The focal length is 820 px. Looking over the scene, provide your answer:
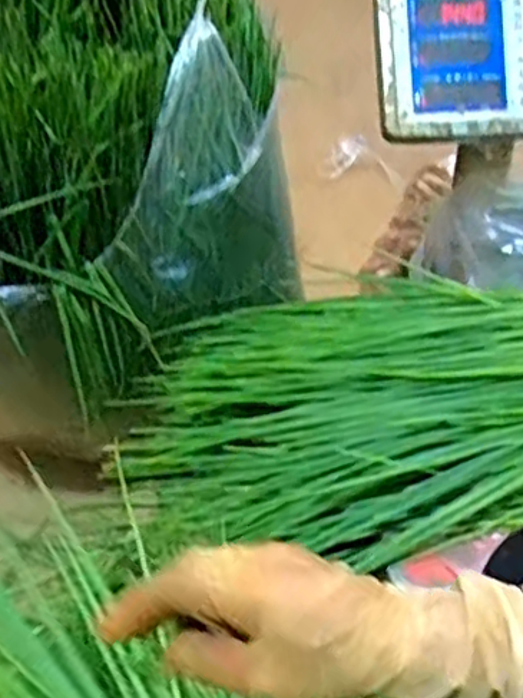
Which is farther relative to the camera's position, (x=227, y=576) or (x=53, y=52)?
(x=53, y=52)

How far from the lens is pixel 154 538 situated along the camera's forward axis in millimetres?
763

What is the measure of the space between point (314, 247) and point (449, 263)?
33.48 inches

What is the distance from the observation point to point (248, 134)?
2.560 ft

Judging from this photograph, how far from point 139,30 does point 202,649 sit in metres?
0.545

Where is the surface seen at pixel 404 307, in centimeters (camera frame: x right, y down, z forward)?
(13.7, -3.8, 78.0)

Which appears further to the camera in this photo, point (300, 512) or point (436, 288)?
point (436, 288)

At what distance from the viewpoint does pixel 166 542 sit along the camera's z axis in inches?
29.90

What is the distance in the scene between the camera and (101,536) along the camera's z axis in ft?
3.274

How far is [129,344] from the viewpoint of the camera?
2.624 feet

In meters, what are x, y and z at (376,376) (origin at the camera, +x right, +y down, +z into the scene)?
(0.104, 0.026, 0.739)

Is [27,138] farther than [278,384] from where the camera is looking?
No

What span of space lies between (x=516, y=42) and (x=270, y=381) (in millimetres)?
384

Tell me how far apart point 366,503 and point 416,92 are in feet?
1.265

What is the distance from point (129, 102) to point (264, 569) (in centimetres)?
46.7

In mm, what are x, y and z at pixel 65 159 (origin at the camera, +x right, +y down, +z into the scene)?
(-153, -146, 699)

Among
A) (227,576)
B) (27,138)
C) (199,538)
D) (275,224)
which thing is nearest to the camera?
(227,576)

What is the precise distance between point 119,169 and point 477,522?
42.2 cm

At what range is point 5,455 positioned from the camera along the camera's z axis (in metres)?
1.086

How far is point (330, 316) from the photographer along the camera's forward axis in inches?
31.39

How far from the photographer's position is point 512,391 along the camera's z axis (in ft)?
2.250

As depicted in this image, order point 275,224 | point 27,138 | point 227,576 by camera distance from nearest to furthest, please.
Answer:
point 227,576 < point 27,138 < point 275,224

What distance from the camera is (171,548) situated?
2.485 ft
